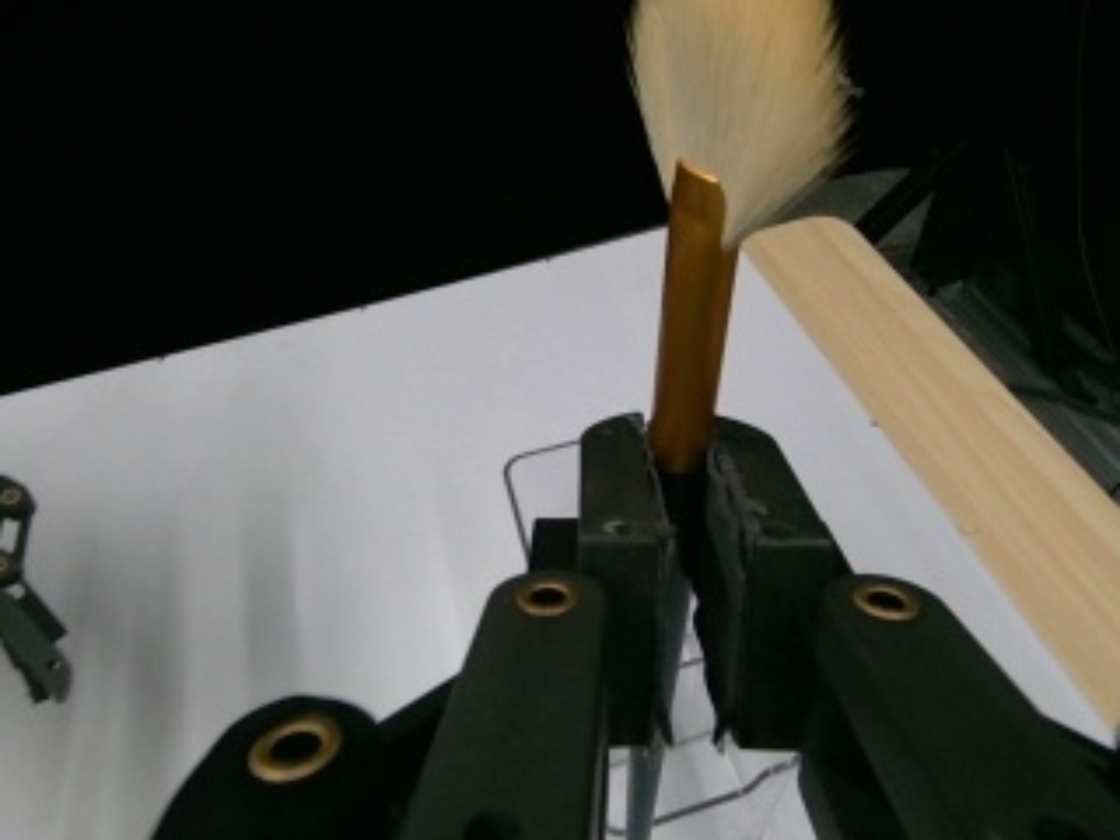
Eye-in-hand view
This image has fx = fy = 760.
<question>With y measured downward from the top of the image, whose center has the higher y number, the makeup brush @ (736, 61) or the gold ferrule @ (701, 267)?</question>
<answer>the gold ferrule</answer>
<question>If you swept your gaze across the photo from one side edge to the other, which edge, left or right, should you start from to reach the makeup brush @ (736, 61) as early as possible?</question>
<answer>right</answer>
